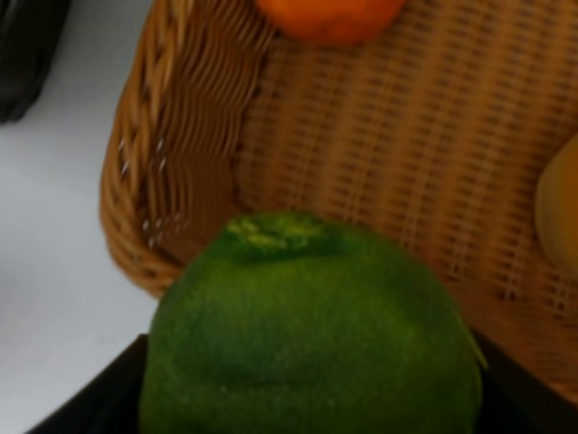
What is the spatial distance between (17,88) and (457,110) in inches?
7.06

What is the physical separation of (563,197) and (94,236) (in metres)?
0.193

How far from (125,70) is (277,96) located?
0.071 m

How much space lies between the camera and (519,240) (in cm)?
23.2

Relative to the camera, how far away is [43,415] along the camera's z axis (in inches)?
3.19

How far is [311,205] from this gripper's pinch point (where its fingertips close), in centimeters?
11.6

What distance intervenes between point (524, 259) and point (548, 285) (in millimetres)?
15

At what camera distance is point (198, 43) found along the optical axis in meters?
0.180

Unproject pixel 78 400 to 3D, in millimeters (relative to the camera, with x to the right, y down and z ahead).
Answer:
(-36, 31, 95)

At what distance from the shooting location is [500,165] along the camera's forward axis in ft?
0.767

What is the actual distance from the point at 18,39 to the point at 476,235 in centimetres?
19.3

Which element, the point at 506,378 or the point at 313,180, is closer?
the point at 506,378

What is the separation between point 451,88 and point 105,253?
0.547ft

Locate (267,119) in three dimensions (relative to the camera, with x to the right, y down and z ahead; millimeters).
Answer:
(-8, -42, 229)

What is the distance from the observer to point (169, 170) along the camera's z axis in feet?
0.605

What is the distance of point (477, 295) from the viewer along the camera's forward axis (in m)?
0.225

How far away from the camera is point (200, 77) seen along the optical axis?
189mm

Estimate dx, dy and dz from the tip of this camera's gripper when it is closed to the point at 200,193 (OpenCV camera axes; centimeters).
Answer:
(-3.7, -4.1, 8.3)

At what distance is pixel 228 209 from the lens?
219 mm

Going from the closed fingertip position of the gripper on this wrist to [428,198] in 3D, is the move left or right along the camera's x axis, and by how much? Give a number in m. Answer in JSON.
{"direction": "right", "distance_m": 0.055}

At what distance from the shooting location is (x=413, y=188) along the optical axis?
0.760ft

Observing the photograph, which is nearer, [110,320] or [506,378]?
[506,378]

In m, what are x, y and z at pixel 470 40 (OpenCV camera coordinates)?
(0.078, -0.077, 0.234)
